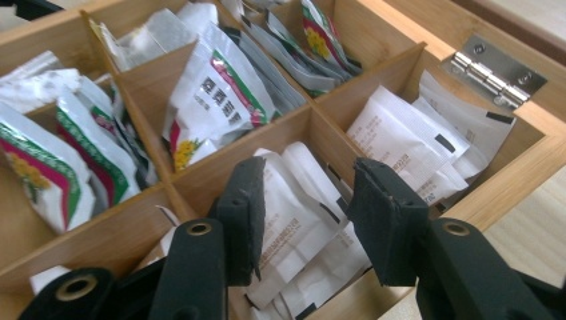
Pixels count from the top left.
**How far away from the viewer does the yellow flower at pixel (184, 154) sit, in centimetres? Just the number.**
14.4

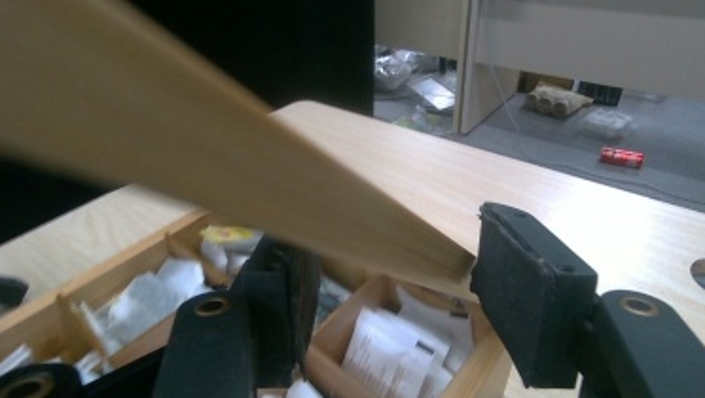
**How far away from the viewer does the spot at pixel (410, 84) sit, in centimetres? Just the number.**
228.6

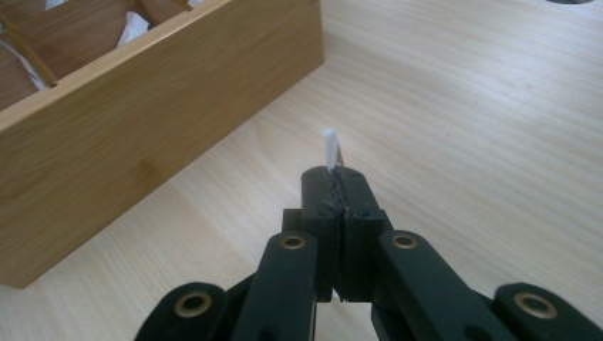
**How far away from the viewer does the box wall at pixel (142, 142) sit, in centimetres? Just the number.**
16.2

